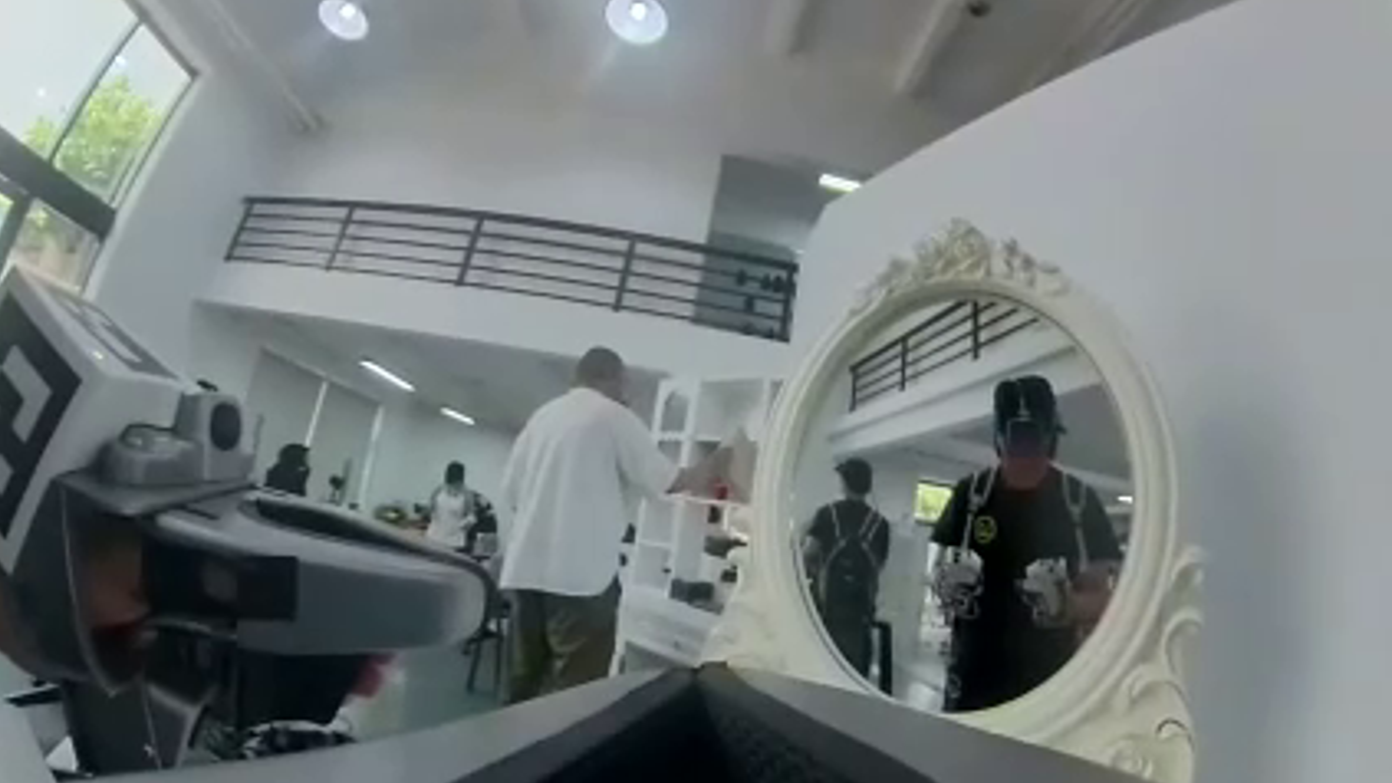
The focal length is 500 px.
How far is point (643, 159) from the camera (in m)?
4.05
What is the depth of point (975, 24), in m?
3.35
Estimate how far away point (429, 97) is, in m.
3.91
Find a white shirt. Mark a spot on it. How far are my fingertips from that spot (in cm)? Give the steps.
Where the fingertips would meet: at (688, 653), depth: about 10.7 cm
White shirt: at (584, 462), depth: about 158.8 cm
Ahead = object depth - fingertip depth = 158.8 - 10.7 = 148.1 cm
Right of the fingertips: about -43.3 cm
Down from the fingertips: about 8.9 cm
Straight-line distance = sqrt(ahead^2 + right^2 + down^2) = sqrt(148.1^2 + (-43.3)^2 + 8.9^2) = 154.6 cm
